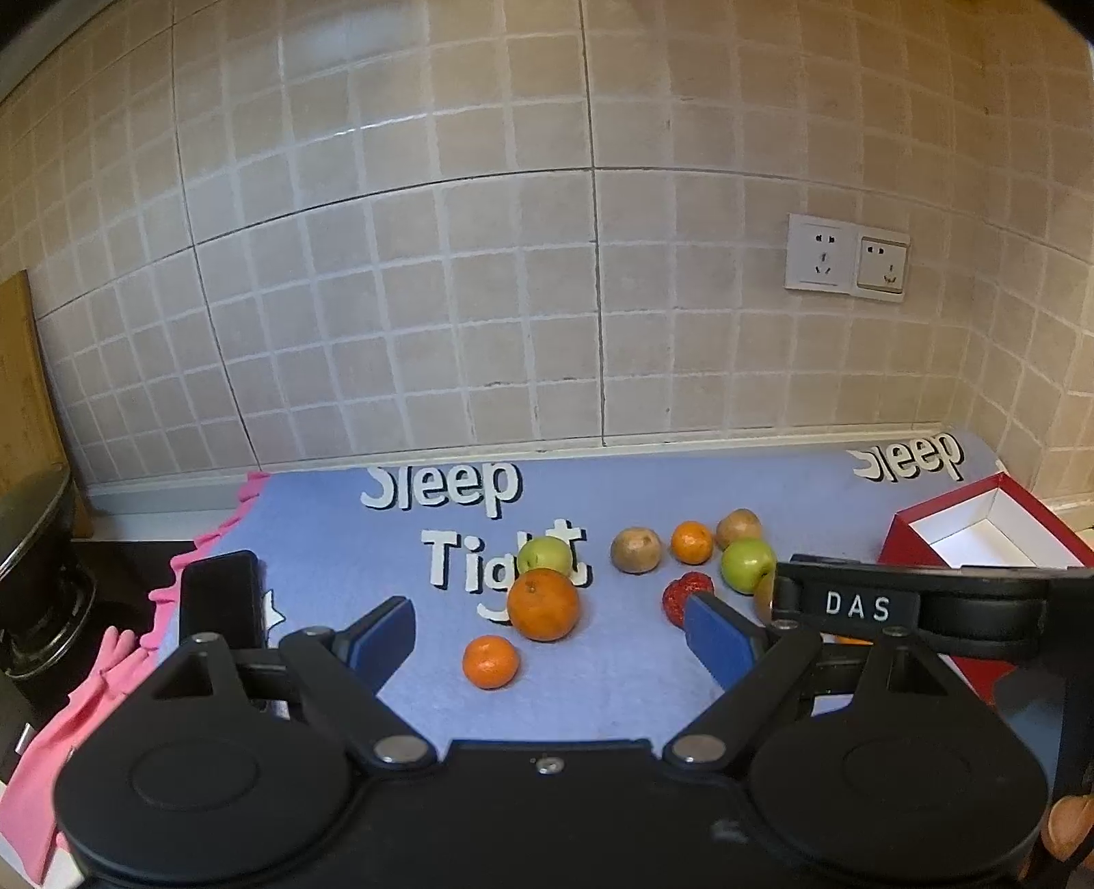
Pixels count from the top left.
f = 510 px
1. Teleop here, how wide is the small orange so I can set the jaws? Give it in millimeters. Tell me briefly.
Around 42mm across.
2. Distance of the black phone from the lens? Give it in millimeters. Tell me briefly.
About 339mm.
